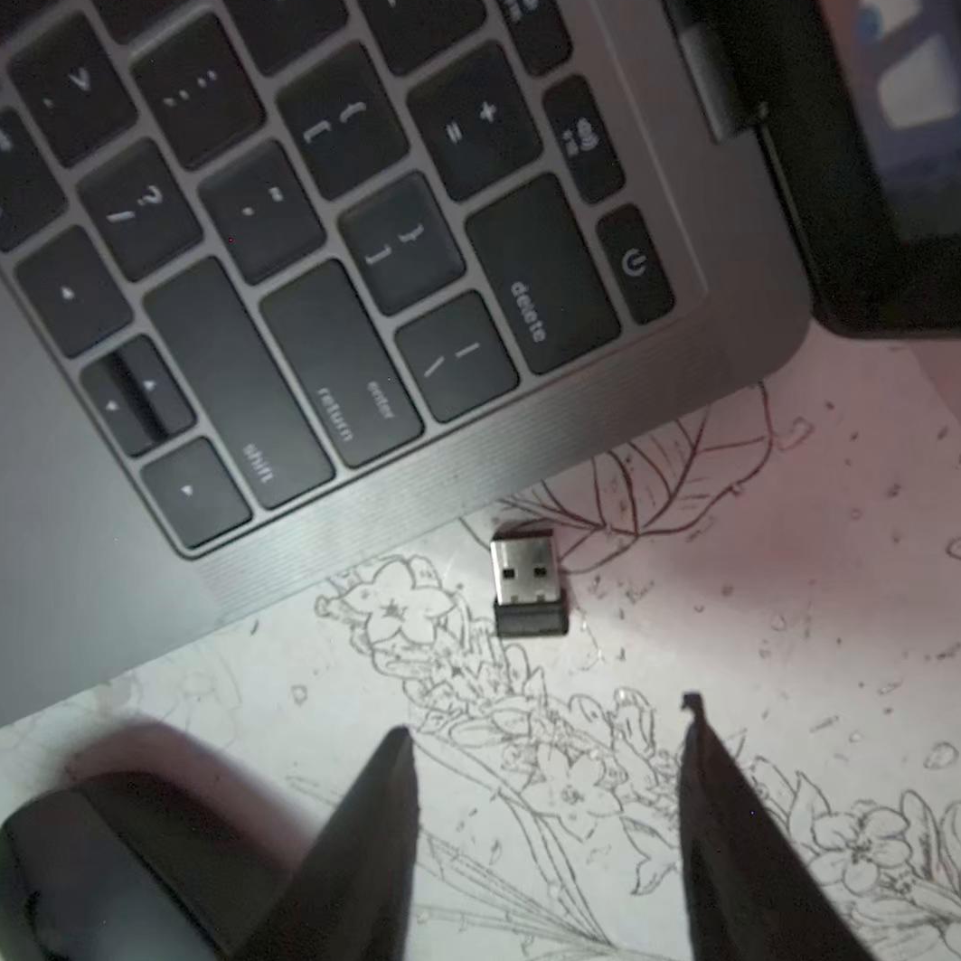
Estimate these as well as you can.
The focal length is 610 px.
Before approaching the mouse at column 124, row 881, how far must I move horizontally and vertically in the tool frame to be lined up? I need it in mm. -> left by 89mm, down by 50mm
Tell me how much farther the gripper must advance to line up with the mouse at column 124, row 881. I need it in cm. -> approximately 1.0cm
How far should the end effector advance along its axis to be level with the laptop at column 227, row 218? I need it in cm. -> approximately 4.1cm
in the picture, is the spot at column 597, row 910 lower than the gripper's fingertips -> yes
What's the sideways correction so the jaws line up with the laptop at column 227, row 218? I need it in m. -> left by 0.054m
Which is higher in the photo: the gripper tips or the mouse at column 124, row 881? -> the gripper tips
